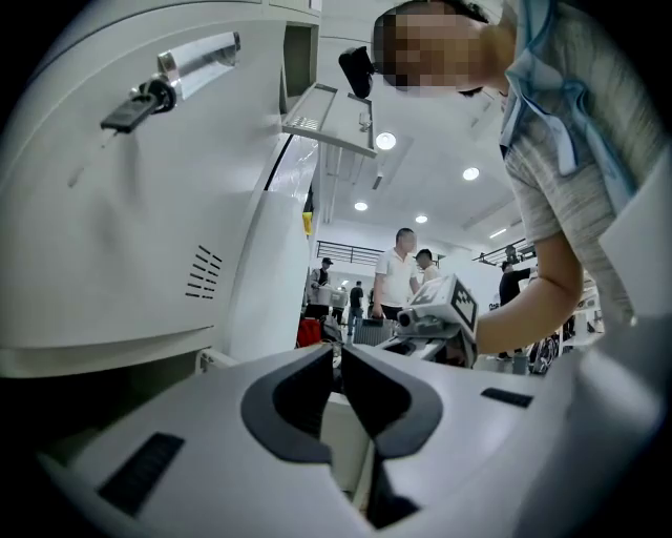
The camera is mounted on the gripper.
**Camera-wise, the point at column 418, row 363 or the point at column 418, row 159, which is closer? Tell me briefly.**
It looks like the point at column 418, row 363 is nearer.

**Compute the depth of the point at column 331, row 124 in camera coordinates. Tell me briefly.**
I'd estimate 1.1 feet.

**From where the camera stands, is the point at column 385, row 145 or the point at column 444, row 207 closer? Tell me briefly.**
The point at column 385, row 145 is closer to the camera.

